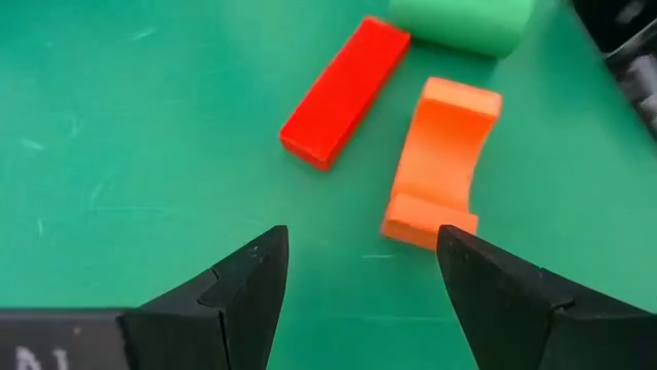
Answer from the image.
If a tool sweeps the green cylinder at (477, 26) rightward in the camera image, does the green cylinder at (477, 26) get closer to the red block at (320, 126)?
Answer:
no
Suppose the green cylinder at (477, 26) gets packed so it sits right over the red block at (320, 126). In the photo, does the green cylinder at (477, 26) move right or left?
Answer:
left
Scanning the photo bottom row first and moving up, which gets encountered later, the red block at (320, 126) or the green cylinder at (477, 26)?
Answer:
the green cylinder
